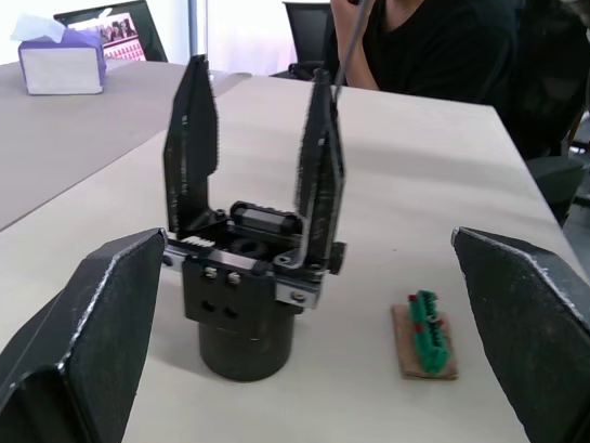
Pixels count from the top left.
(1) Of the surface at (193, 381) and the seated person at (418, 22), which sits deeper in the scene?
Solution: seated person at (418, 22)
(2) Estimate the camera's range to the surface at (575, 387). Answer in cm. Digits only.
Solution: 6.5
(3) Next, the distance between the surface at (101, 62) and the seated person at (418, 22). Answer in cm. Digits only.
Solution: 60.8
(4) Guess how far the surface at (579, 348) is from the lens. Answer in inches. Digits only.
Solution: 2.5
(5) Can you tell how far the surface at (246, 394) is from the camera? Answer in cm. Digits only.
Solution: 19.5
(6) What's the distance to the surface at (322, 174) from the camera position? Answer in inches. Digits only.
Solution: 6.0
